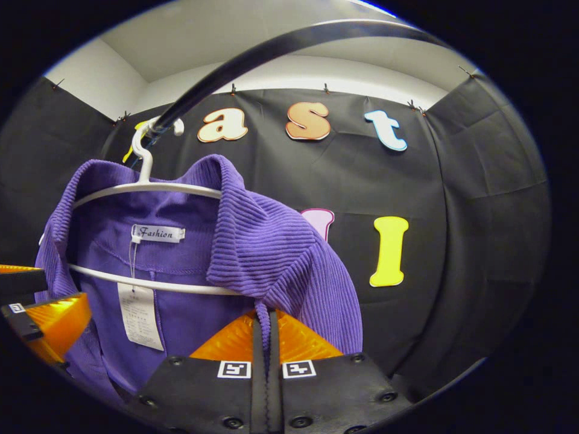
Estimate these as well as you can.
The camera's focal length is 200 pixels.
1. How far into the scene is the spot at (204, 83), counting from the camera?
The spot at (204, 83) sits about 9.3cm away.
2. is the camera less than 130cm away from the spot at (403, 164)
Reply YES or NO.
YES
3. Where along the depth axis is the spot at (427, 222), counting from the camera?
Somewhere near 66.7cm.
